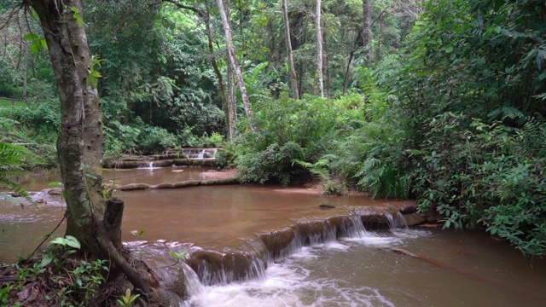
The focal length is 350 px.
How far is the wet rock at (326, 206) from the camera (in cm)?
692.6
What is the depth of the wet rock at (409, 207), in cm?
717.2
